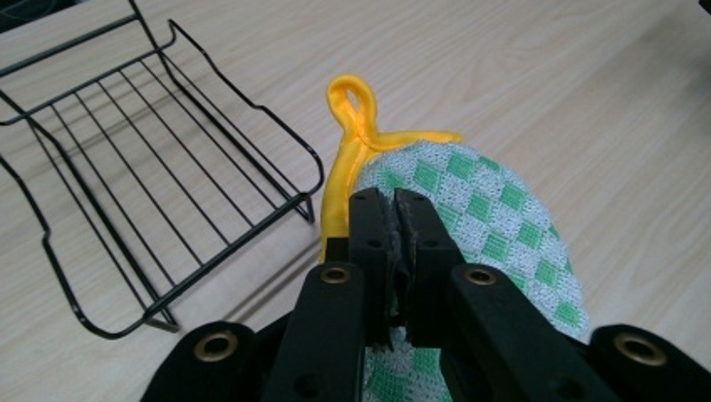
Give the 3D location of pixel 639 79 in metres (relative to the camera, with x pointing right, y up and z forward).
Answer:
(0.256, 0.110, 0.325)

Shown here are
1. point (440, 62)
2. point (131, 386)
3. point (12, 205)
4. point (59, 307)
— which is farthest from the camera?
point (440, 62)

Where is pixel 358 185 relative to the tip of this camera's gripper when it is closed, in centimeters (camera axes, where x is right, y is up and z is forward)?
(-0.9, 1.4, 2.5)

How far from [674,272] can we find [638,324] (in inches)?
1.94

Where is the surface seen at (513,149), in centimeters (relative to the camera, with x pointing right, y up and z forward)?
(12.5, 4.1, 28.6)

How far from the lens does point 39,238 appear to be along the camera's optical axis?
0.818ft

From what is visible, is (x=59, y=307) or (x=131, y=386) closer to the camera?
(x=131, y=386)

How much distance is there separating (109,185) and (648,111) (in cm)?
43.9

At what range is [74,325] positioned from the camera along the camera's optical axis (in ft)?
0.729

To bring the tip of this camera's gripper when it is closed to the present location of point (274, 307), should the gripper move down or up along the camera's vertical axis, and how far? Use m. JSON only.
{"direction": "down", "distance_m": 0.059}

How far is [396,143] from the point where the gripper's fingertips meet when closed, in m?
0.055

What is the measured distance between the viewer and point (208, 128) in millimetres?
298

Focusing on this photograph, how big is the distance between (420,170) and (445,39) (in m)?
0.261

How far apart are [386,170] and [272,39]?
272 mm

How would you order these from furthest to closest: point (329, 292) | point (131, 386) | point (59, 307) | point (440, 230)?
point (59, 307)
point (131, 386)
point (440, 230)
point (329, 292)

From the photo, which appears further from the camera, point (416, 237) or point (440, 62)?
point (440, 62)

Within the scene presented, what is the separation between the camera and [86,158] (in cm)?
28.1

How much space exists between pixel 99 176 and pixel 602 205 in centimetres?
37.3

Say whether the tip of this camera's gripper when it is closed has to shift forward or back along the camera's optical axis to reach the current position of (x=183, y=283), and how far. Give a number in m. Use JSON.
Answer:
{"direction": "forward", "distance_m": 0.075}

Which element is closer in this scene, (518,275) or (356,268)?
(356,268)

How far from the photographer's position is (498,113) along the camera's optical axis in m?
0.304

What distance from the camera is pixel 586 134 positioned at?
11.54 inches

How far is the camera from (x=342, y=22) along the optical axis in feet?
1.189

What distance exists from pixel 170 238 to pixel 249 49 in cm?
19.5

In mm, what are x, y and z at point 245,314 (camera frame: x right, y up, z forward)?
(-69, -70, 226)

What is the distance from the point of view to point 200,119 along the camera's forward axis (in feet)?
0.993

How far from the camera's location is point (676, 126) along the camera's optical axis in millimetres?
298
